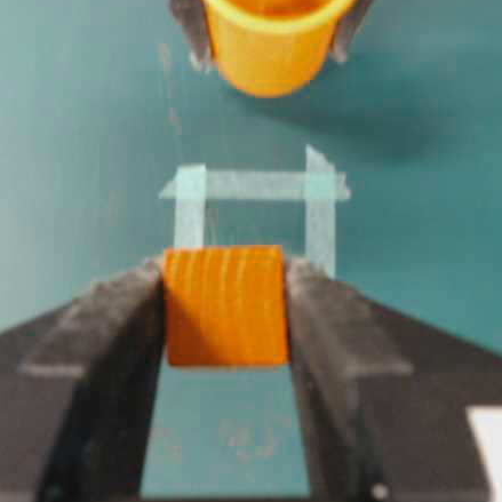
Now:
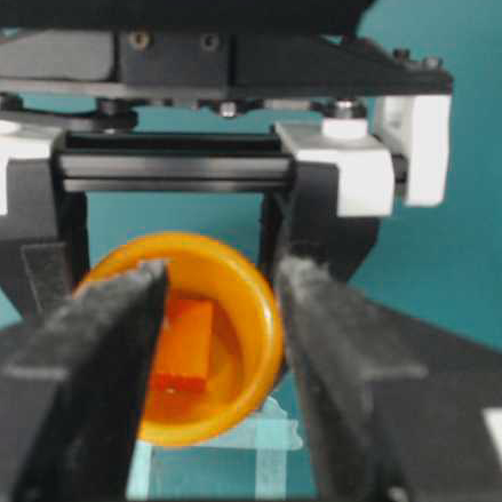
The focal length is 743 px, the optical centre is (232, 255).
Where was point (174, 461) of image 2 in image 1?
[227, 212]
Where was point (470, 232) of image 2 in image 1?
out of view
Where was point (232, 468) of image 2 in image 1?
[283, 217]
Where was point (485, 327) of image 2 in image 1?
out of view
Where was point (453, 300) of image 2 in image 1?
[496, 62]
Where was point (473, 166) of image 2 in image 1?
out of view
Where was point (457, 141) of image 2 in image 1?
out of view
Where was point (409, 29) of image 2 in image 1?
out of view
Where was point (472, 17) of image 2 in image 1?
out of view
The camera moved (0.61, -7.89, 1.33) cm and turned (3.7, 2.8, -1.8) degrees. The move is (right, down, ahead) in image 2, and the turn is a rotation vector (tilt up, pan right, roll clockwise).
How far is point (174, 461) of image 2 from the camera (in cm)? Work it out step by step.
In image 1: (227, 212)
Lens distortion: small
Without the rotation = (227, 212) rotated by (-3.7, -2.8, 1.8) degrees = (191, 259)
Parallax in y = 259 - 461 = -202 px
Pixels from centre = 259 - 255 = 4 px
Depth = (focal length · move down - pixels from centre · move ahead) / parallax = (743 · (-7.89) - 4 · 1.33) / (-202) = (-5862.27 - 5.32) / (-202) = -5867.59 / (-202) = 29.0 cm
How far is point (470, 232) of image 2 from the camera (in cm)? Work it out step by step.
In image 1: out of view, so can't triangulate
Depth by eye ≈ 33.1 cm
